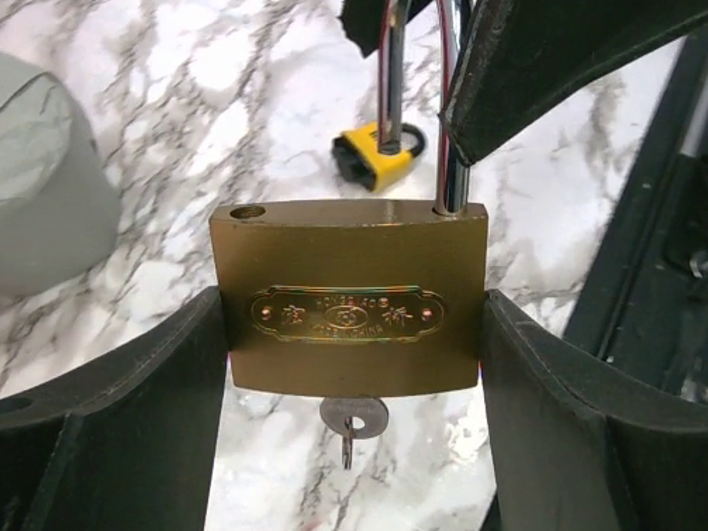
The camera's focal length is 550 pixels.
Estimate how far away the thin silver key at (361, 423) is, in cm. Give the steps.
Real span: about 1.7 cm
Edge pixels: (338, 434), (388, 411)
Apparent span = sqrt((388 - 338)^2 + (434 - 411)^2) = 55 px
Distance = focal length * real span / apparent span = 550 * 1.7 / 55 = 17.0 cm
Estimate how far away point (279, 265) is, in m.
0.133
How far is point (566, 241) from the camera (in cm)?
42.6
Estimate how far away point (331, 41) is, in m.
0.470
